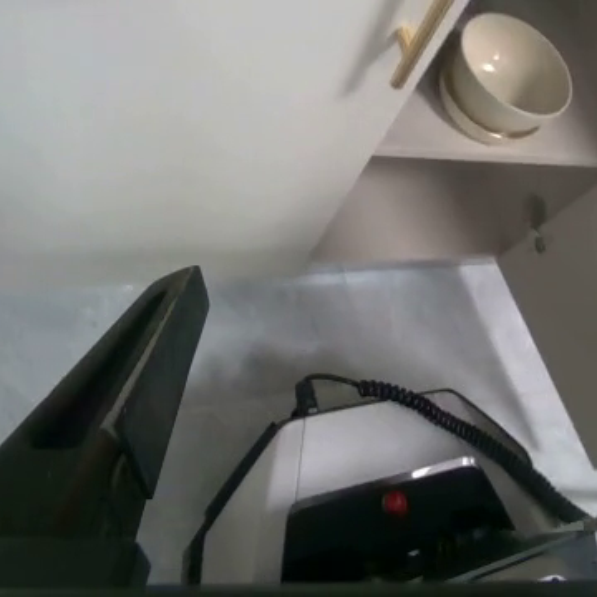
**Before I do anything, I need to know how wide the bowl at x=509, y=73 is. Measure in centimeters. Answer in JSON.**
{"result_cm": 13.5}

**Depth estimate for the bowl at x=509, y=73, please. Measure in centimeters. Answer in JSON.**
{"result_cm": 64.2}

